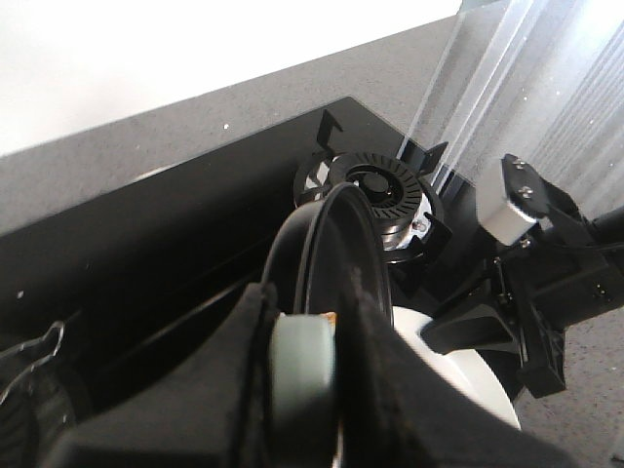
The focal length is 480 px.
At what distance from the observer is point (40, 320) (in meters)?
0.395

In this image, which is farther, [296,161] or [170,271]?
[296,161]

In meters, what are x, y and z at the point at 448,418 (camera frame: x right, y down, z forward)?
(0.019, 0.028, 0.066)

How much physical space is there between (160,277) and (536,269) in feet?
1.035

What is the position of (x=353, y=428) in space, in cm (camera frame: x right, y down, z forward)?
(0.7, 4.0, 8.8)

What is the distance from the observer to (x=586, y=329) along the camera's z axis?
51.1 cm

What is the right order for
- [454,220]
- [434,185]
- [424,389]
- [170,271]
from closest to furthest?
[424,389]
[170,271]
[454,220]
[434,185]

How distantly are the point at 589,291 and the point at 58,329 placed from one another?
370mm

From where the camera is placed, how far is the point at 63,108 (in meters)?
0.520

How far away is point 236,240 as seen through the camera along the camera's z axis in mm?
493

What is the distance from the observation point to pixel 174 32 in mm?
554

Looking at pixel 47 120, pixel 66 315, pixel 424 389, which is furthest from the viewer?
pixel 47 120

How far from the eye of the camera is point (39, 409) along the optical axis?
30.4 centimetres

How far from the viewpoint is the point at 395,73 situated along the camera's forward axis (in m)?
0.820

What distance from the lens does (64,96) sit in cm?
51.0

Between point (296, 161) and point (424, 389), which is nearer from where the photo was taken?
point (424, 389)

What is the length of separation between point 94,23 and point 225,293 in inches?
11.75

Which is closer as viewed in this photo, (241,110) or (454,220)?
(454,220)

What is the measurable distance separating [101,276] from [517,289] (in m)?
0.344

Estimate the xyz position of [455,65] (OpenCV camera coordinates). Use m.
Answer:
(0.263, -0.269, 0.884)

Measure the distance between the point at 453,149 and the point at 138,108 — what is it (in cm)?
43.3

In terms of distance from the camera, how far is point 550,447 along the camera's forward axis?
0.063m

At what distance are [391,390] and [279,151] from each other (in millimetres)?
550
